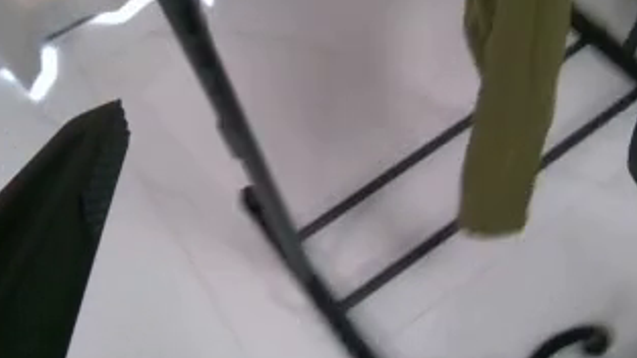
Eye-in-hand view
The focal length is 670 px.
Point (88, 35) sits deeper in the scene than point (326, 208), by twenty-three centimetres.
Checking point (17, 43) against point (184, 316), the farther from the camera turns out to be point (17, 43).
Measured from the camera, point (285, 90) is one hundred twenty-nine centimetres away.
A straight line from point (326, 208) to point (285, 90) would be twenty-seven centimetres long.
Of point (633, 308) and point (119, 88), the one farther from the camera is point (119, 88).
